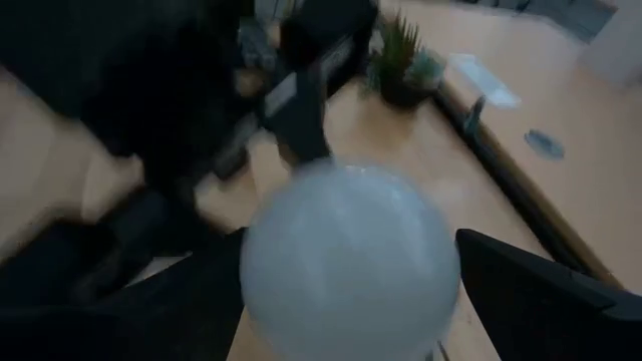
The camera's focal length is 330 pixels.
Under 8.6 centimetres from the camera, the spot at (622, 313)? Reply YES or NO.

YES

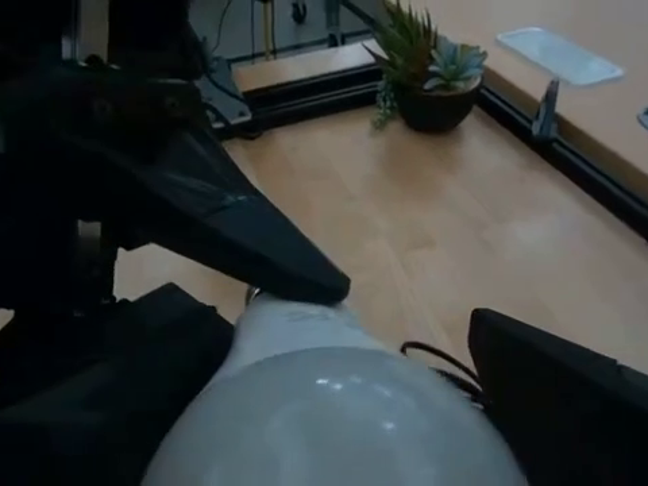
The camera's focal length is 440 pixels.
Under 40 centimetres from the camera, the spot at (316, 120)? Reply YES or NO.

NO

